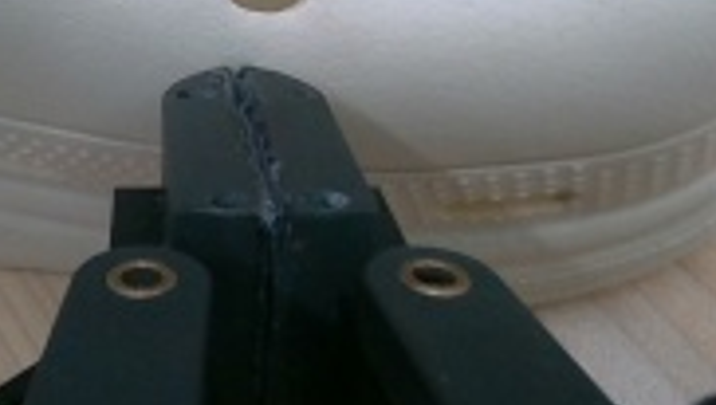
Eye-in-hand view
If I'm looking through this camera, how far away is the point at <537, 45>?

4.1 inches

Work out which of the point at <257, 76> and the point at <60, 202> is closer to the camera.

the point at <257, 76>

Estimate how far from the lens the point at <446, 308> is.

2.8 inches

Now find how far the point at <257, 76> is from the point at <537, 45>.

1.3 inches

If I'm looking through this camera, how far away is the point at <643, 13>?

4.1 inches

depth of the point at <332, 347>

3.2 inches

